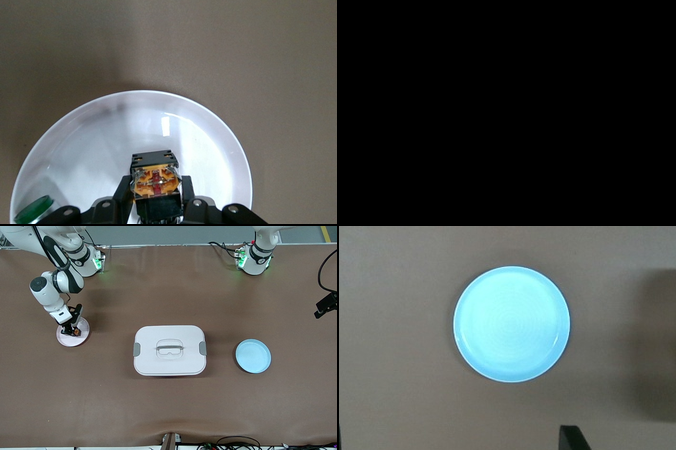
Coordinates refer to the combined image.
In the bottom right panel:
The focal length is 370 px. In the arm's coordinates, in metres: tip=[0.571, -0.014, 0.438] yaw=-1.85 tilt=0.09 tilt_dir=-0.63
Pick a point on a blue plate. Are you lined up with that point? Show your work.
Blue plate: pixel (512, 325)
Going straight down, the gripper lands at: (459, 343)
Error right in the picture ≈ 0.086 m
Error up in the picture ≈ 0.027 m
Picture right, in the arm's axes = (cos(yaw), sin(yaw)) = (cos(-1.85), sin(-1.85)) = (-0.276, -0.961)
Picture up, in the arm's axes = (-sin(yaw), cos(yaw)) = (0.961, -0.276)
Move = error right × picture right + error up × picture up = 0.086 × (-0.276, -0.961) + 0.027 × (0.961, -0.276) = (0.002, -0.090) m
Target = tip + move = (0.571, -0.014) + (0.002, -0.090) = (0.573, -0.104) m
Length of the move = √(0.002² + (-0.090)²) = 0.090 m
Lined up (within 0.02 m)? 0.090 ≥ 0.02, so no
